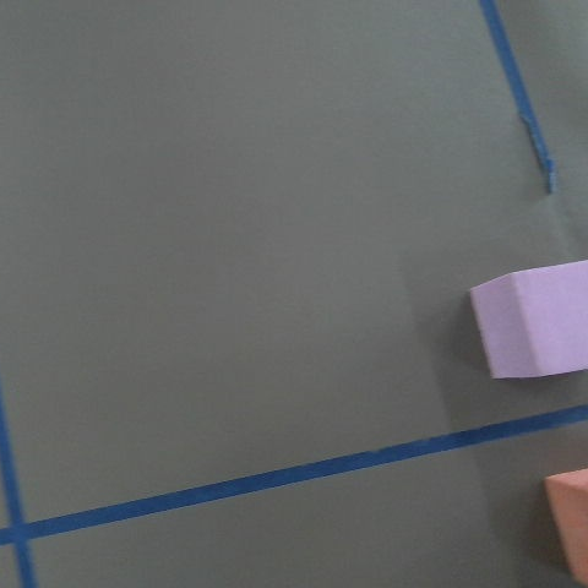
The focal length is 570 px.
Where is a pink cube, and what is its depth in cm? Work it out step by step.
Pixel: (543, 315)
Opposite edges: (537, 269), (554, 373)
Size in pixels = √((554 − 537)² + (373 − 269)²) = 105 px
Physical size ≈ 5.8 cm
Distance from the camera = focal length × physical size ÷ size in pixels = 570 × 5.8 ÷ 105 = 31.5 cm
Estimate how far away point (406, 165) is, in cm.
39.4
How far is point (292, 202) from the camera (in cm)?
39.2
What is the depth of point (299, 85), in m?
0.406
